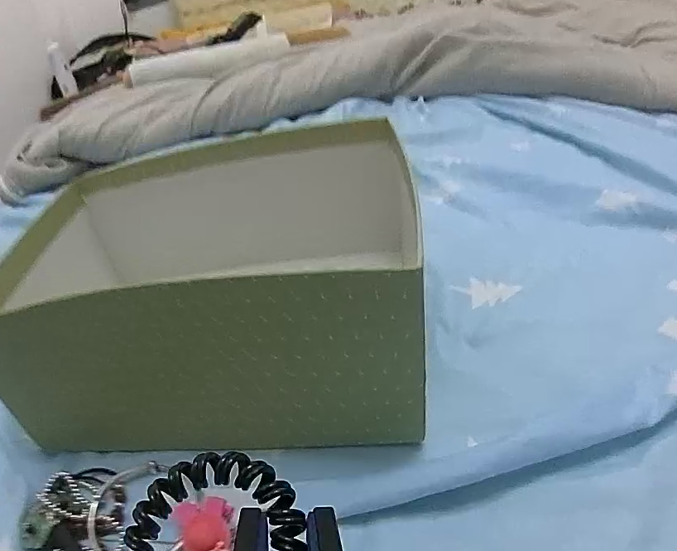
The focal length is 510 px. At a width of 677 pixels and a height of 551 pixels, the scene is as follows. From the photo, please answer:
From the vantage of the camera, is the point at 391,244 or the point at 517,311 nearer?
the point at 517,311

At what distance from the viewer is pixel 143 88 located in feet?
2.643

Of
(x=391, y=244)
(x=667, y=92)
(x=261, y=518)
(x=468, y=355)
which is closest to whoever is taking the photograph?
(x=261, y=518)

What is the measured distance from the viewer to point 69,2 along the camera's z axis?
61.77 inches

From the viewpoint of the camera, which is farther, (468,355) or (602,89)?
(602,89)

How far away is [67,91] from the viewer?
4.821ft

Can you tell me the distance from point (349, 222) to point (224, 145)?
104 mm

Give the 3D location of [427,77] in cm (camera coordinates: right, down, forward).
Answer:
(13.0, -28.6, 68.3)

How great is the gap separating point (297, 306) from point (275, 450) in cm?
9.5

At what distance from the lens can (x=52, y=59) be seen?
138.9 centimetres

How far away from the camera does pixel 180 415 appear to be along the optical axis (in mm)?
241

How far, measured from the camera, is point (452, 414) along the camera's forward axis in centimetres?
25.7

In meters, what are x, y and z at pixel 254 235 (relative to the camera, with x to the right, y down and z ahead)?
(-0.062, -0.031, 0.379)

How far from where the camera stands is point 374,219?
0.367 meters

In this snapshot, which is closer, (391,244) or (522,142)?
(391,244)

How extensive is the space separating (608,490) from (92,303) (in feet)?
0.827

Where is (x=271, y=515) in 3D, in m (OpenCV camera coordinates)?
(-0.015, 0.056, 0.110)

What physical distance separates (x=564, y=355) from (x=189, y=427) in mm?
216

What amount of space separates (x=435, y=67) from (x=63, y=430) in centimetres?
64.5

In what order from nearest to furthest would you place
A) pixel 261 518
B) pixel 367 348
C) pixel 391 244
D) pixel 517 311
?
1. pixel 261 518
2. pixel 367 348
3. pixel 517 311
4. pixel 391 244

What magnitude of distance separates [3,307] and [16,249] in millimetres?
42

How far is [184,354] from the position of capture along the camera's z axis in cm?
21.8

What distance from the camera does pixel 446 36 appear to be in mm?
658
